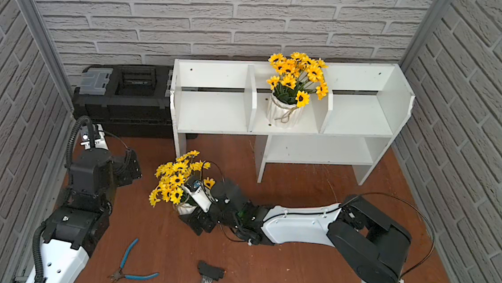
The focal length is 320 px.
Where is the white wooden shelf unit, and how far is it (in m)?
(364, 105), 0.902 m
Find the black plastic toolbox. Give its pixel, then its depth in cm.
(117, 101), 101.6 cm
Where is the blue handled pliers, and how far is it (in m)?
(120, 275), 0.840 m
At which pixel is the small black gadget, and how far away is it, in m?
(209, 275), 0.835 m
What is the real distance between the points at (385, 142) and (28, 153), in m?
1.025
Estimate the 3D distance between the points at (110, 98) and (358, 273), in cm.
82.0
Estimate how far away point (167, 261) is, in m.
0.873
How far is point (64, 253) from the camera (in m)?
0.482
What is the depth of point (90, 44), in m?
1.088
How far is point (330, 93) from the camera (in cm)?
76.5
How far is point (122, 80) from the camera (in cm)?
105.0
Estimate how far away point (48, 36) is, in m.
1.031
